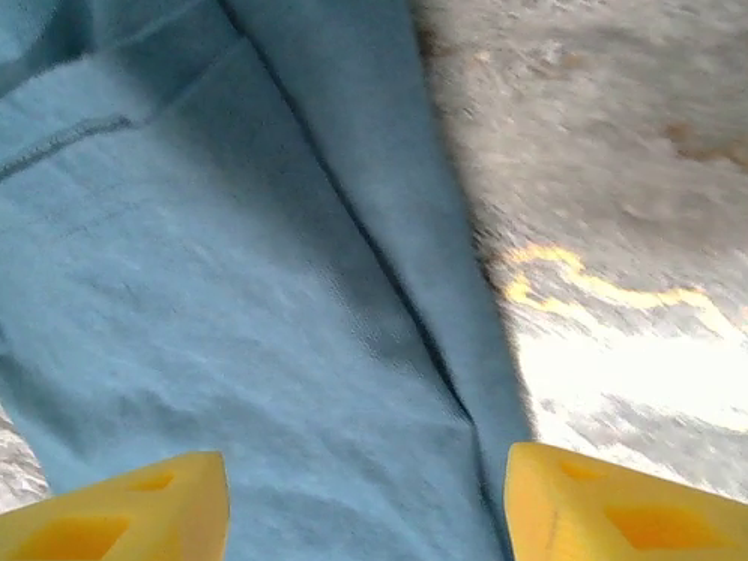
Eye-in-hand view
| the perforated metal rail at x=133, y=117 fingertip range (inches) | not in this picture |
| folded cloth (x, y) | x=208, y=283 |
